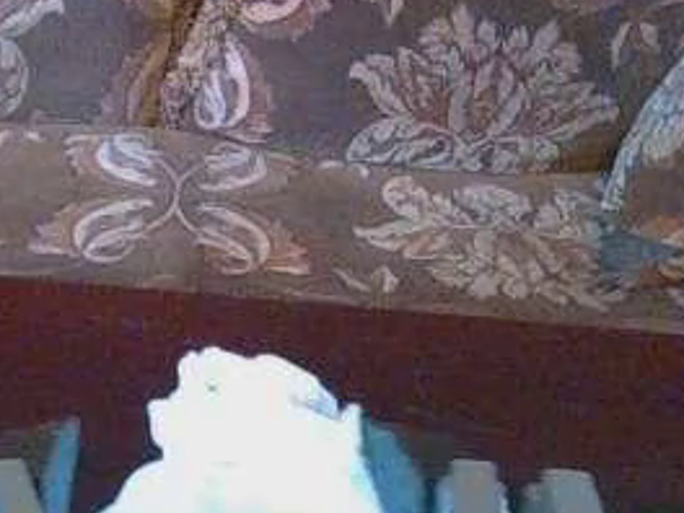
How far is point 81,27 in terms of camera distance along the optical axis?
1168mm

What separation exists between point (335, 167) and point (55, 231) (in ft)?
1.13

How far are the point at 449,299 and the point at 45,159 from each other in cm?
47.1

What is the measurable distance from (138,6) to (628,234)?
60.3 cm

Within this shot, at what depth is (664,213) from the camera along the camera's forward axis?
103.1 centimetres

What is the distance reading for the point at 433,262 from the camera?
3.450 ft

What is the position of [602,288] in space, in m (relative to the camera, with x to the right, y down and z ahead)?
(0.251, 0.031, 1.056)

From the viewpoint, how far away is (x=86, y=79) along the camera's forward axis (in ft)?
3.89

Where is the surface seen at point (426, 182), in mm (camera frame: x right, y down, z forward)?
(92, -85, 1184)

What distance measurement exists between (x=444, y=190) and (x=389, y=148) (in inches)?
3.25

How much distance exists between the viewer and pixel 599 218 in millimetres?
1160

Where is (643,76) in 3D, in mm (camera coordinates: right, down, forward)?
(336, -206, 1210)

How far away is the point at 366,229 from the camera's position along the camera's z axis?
1.08 m

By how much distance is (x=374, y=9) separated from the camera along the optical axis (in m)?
1.16

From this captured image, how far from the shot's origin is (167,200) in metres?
1.08

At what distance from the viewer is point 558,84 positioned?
1206mm
